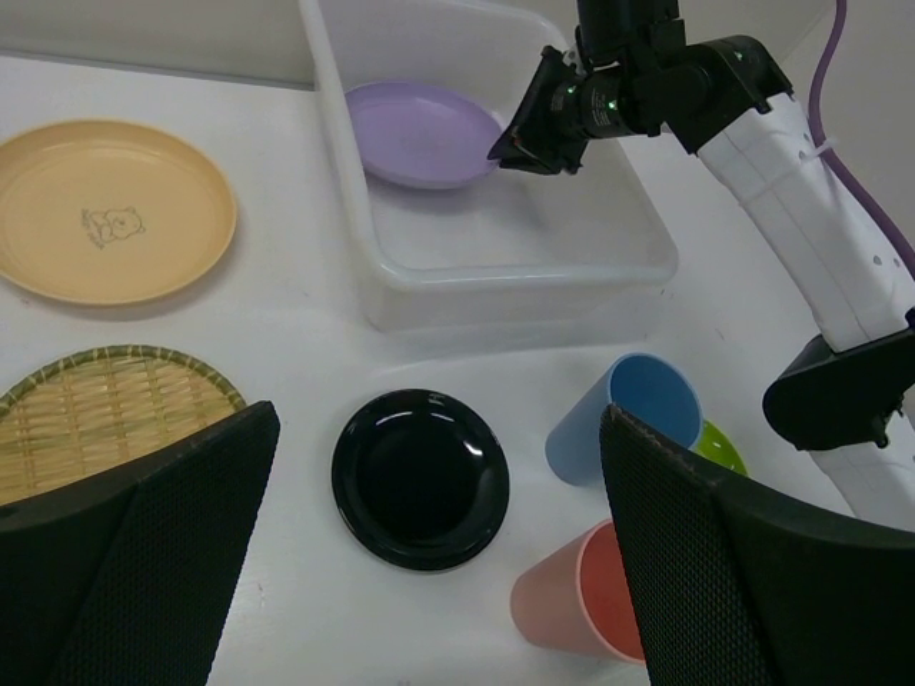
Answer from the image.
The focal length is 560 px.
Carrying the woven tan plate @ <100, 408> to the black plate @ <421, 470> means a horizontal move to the right in the frame.
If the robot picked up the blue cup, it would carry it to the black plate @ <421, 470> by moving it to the left in the frame.
